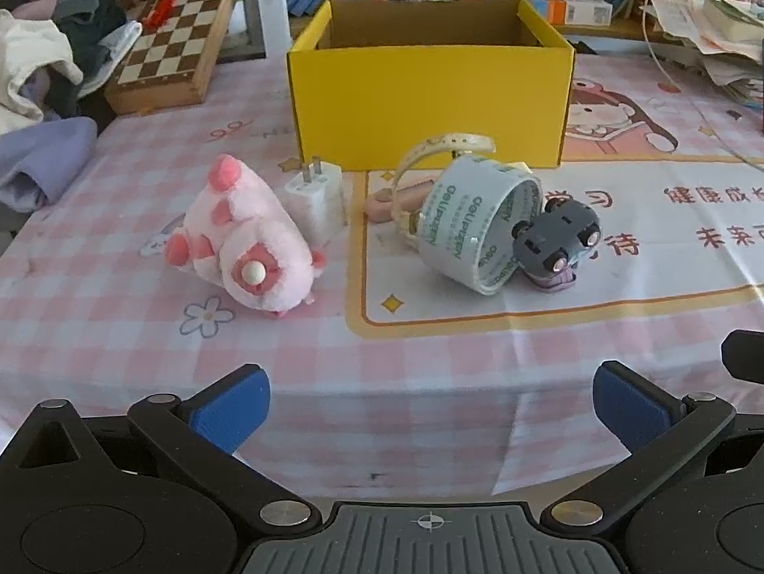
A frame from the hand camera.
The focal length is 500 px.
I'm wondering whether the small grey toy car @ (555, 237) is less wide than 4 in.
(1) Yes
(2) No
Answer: 1
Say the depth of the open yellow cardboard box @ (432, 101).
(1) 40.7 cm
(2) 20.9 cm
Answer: 1
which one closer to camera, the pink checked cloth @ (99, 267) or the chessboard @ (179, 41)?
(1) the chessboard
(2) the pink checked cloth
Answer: 2
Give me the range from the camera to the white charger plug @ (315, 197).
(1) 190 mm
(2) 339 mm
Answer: 2
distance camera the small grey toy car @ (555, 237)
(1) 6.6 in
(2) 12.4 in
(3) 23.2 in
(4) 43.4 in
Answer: 2
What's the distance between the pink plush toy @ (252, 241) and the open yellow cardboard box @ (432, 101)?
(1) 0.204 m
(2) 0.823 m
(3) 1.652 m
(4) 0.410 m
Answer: 1
